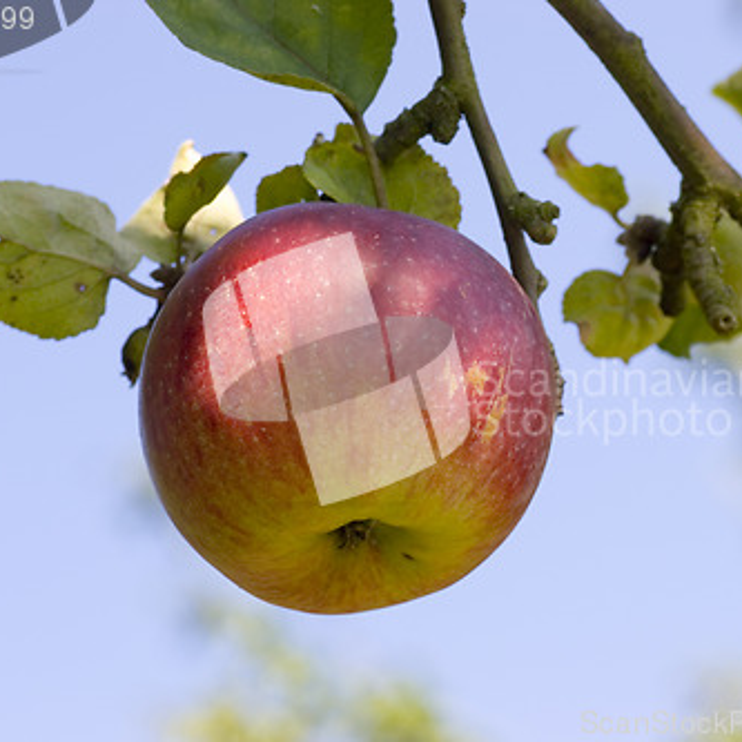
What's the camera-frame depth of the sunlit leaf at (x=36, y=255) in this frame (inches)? 15.7
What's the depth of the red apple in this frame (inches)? 13.4
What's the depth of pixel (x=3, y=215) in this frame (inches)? 15.5
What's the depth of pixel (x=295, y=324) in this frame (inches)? 13.6
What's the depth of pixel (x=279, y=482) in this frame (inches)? 13.5
